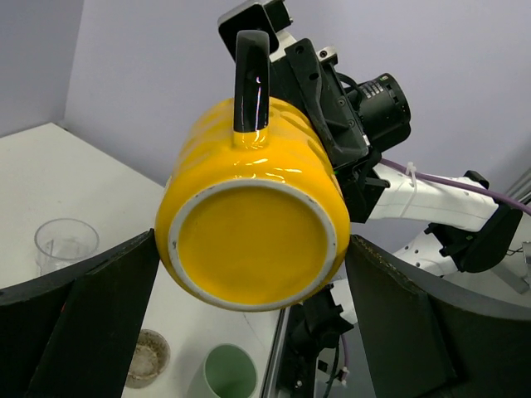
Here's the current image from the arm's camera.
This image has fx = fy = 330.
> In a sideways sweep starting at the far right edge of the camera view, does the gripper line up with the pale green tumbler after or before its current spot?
after
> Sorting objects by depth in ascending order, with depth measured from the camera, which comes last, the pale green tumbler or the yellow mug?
the pale green tumbler
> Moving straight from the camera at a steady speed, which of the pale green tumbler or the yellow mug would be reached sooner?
the yellow mug
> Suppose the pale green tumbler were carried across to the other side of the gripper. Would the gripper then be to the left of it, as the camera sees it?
yes
